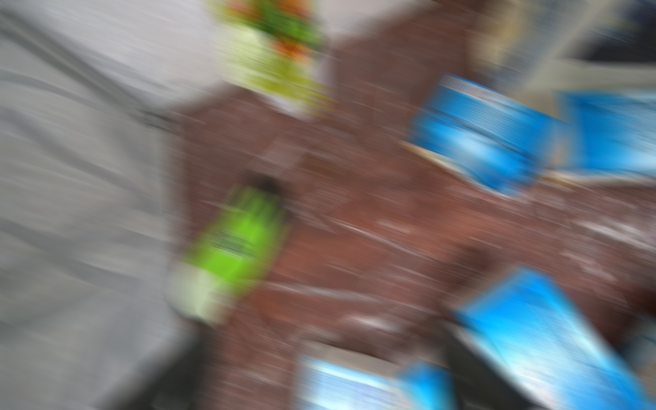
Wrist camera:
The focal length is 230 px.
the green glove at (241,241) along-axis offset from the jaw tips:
24.3 centimetres.
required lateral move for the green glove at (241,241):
Left.
